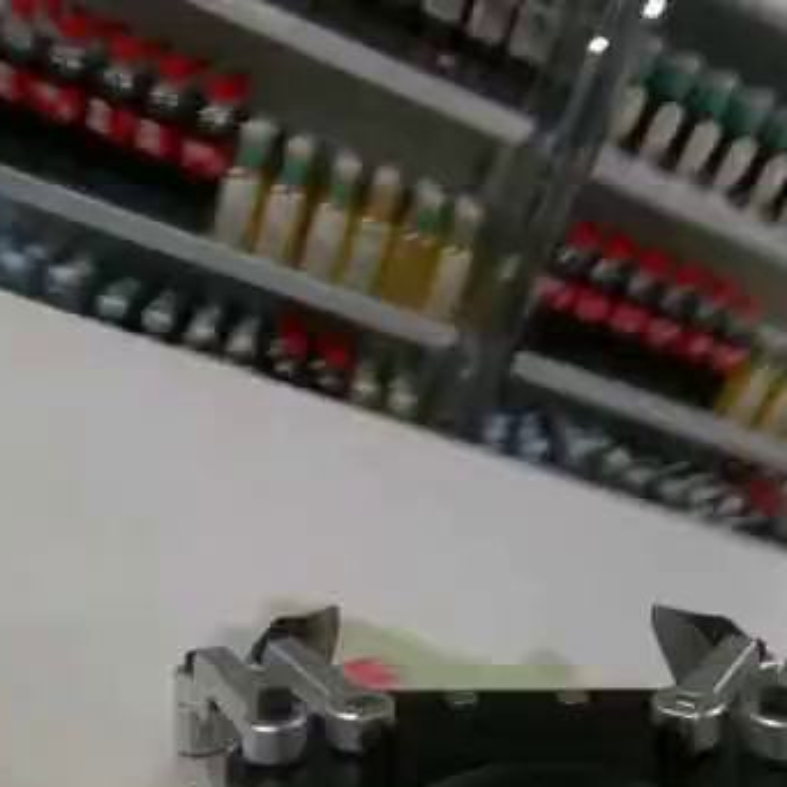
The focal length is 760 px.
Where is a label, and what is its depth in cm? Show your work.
Location: (370, 243)
Endpoints: (357, 288), (376, 222)
Size in the image = sqrt((376 - 357)^2 + (288 - 222)^2) = 69 px
Actual size ≈ 11.3 cm
Depth = focal length * actual size / size in the image = 760 * 11.3 / 69 = 124.5 cm
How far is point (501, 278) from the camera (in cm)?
122.6
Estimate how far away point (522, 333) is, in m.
1.355
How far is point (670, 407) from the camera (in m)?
1.413
